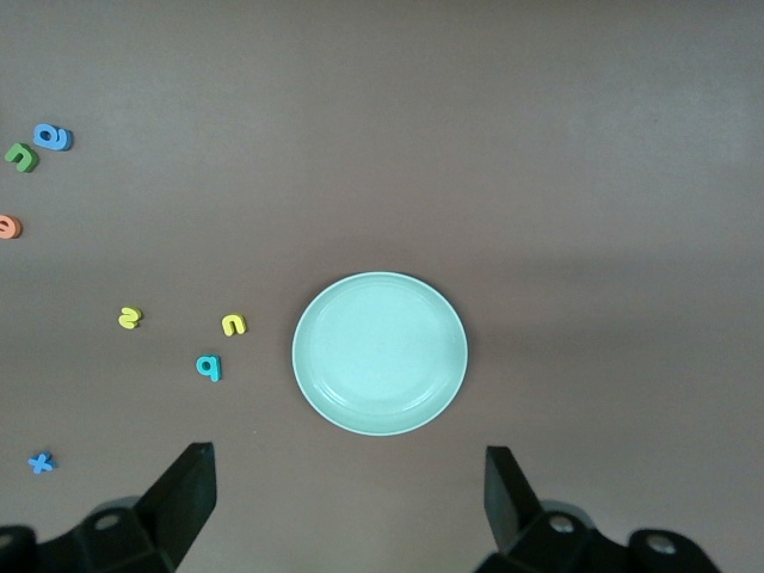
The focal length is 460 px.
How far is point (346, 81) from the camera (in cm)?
47.8
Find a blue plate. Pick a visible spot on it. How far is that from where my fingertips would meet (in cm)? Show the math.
Where the fingertips would meet: pixel (354, 456), depth: about 16.4 cm
Blue plate: pixel (380, 340), depth: about 54.3 cm
Ahead = object depth - fingertip depth = 54.3 - 16.4 = 37.9 cm
Right of the fingertips: about 0.5 cm
Down from the fingertips: about 0.2 cm
Distance = sqrt(ahead^2 + right^2 + down^2) = sqrt(37.9^2 + 0.5^2 + 0.2^2) = 37.9 cm
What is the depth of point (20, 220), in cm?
51.0
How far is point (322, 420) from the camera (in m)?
0.570
